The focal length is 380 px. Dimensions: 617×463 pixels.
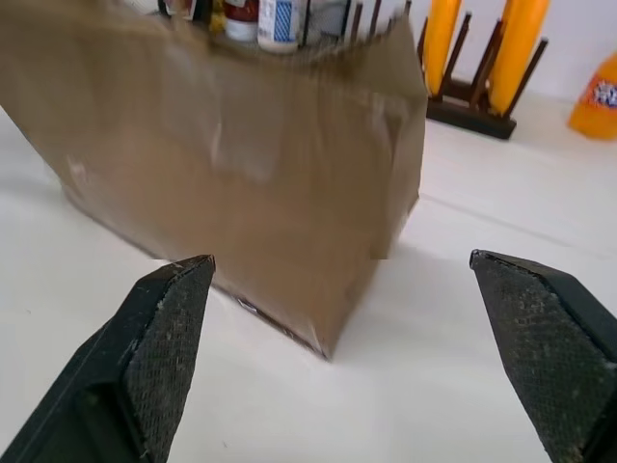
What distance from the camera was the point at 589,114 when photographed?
452 mm

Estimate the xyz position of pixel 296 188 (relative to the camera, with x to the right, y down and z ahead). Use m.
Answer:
(-0.003, -0.016, 0.138)

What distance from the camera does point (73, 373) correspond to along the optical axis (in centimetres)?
5.9

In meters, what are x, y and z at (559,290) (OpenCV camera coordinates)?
(0.049, 0.011, 0.072)

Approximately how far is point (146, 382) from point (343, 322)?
0.406 ft

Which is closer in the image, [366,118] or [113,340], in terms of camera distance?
[113,340]

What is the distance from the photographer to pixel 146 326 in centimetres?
6.5

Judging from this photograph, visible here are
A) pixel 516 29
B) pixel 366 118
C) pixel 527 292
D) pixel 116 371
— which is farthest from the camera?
pixel 516 29

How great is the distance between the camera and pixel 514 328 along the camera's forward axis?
8.4 centimetres

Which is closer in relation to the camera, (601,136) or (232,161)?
(232,161)

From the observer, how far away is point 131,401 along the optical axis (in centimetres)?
6.0

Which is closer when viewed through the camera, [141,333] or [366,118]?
[141,333]

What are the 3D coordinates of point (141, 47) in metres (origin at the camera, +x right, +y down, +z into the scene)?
(-0.062, -0.070, 0.142)

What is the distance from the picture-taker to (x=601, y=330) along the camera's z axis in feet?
0.21

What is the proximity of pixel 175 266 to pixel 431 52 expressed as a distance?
17.28 inches

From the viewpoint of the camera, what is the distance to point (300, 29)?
51.5cm

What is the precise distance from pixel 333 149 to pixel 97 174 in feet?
0.46

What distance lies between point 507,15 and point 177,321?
0.49m

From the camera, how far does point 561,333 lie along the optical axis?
0.07m

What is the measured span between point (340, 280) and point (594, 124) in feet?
1.54

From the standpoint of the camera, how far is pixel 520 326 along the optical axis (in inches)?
3.19

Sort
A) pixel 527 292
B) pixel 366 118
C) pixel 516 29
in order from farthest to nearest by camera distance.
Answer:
pixel 516 29 → pixel 366 118 → pixel 527 292

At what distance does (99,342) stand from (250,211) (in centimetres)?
9.7
